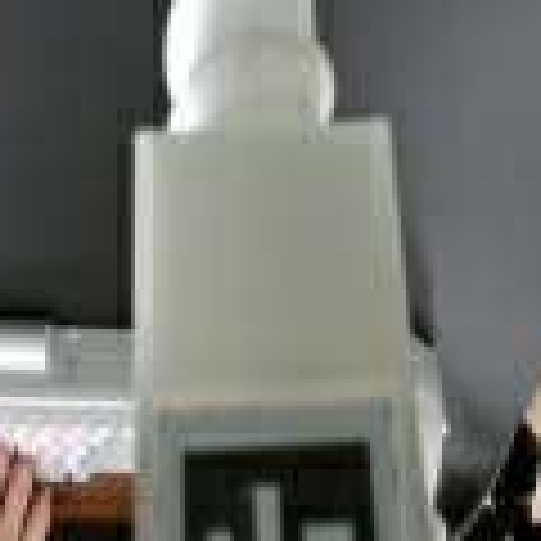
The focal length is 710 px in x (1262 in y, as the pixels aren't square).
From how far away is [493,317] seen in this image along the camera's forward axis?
0.511 meters

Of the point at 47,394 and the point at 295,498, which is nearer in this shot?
the point at 295,498

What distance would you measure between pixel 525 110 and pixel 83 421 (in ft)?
1.029

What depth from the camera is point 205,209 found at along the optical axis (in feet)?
0.265

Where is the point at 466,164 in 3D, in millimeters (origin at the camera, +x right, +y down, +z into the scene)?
(115, -35, 424)

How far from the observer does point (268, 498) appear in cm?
7.4

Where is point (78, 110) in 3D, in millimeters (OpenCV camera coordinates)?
(-106, -50, 389)

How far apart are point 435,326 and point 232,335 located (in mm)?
455

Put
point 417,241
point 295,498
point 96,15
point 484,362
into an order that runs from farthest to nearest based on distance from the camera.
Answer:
1. point 484,362
2. point 417,241
3. point 96,15
4. point 295,498

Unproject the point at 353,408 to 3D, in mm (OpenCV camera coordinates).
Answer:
(9, 8, 77)

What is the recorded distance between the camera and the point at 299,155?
0.272 feet

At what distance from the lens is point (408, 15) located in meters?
0.362

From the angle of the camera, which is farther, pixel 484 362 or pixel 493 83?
pixel 484 362

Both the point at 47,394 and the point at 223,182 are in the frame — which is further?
the point at 47,394

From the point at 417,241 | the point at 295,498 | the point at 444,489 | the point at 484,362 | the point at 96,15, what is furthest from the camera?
the point at 444,489

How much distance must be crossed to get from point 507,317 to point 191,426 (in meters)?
0.470

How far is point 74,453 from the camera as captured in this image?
53.5 centimetres

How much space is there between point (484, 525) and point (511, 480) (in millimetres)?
35

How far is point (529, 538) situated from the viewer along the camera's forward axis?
2.269 feet

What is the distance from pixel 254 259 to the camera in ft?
0.262

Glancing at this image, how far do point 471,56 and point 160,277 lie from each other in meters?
0.327

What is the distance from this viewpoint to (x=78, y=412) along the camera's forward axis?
0.500 metres
